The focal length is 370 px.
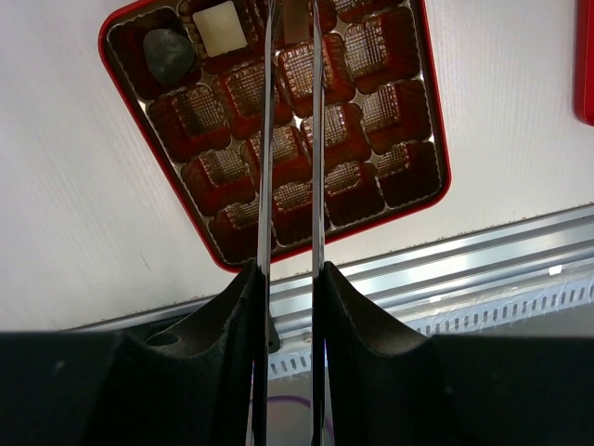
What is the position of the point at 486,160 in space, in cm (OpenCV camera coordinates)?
(16.6, -5.7, 31.8)

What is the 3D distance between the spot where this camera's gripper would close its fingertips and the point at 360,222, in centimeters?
13.3

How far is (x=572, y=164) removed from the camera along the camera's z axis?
329mm

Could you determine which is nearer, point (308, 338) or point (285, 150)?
point (285, 150)

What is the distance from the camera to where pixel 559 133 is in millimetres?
312

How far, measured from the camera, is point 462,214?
1.120ft

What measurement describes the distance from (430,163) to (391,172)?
0.031 meters

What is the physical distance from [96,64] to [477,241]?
1.181 feet

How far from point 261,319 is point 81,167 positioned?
237mm

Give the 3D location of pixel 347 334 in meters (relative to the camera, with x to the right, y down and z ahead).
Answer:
(0.011, 0.024, 0.079)

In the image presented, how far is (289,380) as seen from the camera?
41.9cm

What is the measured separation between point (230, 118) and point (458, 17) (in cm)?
18.1

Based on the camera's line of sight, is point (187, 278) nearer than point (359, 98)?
No

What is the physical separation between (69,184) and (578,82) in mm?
418

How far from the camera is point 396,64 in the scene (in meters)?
0.250

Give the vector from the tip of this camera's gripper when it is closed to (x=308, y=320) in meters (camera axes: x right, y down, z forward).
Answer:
(0.015, 0.081, 0.232)

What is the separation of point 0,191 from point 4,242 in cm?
4.9

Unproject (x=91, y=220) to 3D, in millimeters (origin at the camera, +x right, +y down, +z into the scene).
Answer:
(-175, -4, 307)

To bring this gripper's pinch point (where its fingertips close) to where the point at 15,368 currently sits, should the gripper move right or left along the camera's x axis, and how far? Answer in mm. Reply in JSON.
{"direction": "left", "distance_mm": 22}

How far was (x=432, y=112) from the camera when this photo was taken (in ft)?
0.790

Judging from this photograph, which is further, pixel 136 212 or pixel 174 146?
pixel 136 212

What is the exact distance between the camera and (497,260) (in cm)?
37.2

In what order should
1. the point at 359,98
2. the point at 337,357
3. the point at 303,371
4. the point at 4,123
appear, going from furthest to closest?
the point at 303,371, the point at 4,123, the point at 359,98, the point at 337,357

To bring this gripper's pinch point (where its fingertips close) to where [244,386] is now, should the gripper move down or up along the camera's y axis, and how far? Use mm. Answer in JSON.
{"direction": "down", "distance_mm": 22}

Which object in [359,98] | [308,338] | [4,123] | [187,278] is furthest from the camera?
[308,338]

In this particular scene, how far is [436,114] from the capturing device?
0.789ft

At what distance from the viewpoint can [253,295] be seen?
0.366 ft
